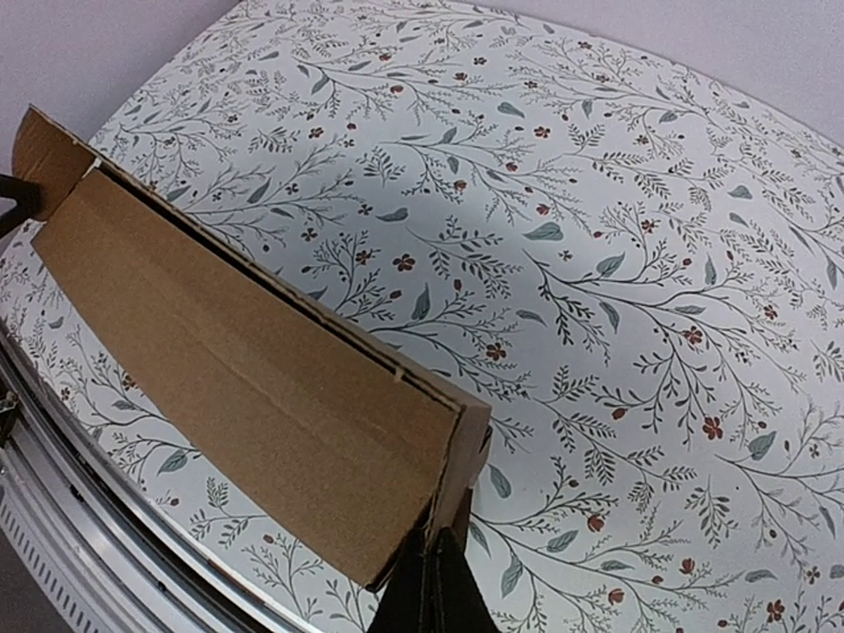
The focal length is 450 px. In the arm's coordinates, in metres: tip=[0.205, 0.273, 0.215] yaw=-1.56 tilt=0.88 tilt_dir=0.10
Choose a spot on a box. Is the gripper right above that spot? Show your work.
Box: at (352, 445)
Where the gripper would land: (462, 522)
Error right in the picture: about -0.024 m
Error up in the picture: about 0.027 m
Picture right, in the arm's axes = (cos(yaw), sin(yaw)) = (cos(-1.56), sin(-1.56)) = (0.011, -1.000)
Picture up, in the arm's axes = (-sin(yaw), cos(yaw)) = (1.000, 0.011)
Move = error right * picture right + error up * picture up = -0.024 * (0.011, -1.000) + 0.027 * (1.000, 0.011) = (0.027, 0.024) m
Target = tip + move = (0.205, 0.273) + (0.027, 0.024) = (0.232, 0.297) m
Distance to move = sqrt(0.027^2 + 0.024^2) = 0.036 m
Lined up (within 0.02 m)? 0.036 >= 0.02, so no
